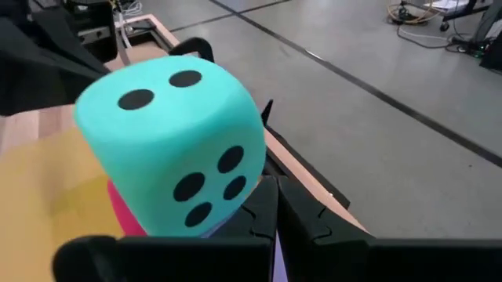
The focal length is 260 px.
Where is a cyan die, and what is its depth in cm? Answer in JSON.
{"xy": [168, 118], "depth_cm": 11.2}
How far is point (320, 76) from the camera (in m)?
1.982
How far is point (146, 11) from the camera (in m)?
3.293
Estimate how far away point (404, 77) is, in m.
1.921
